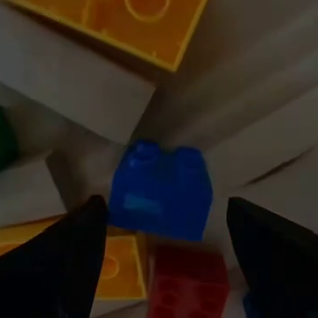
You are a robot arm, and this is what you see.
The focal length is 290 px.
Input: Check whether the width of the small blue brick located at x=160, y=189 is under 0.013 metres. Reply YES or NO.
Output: NO
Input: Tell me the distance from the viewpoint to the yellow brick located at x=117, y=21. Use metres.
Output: 0.083 metres, roughly.
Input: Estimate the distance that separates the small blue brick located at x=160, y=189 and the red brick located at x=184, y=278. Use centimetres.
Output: Around 5.1 centimetres, point to point.
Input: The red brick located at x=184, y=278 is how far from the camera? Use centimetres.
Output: It's 11.8 centimetres away.
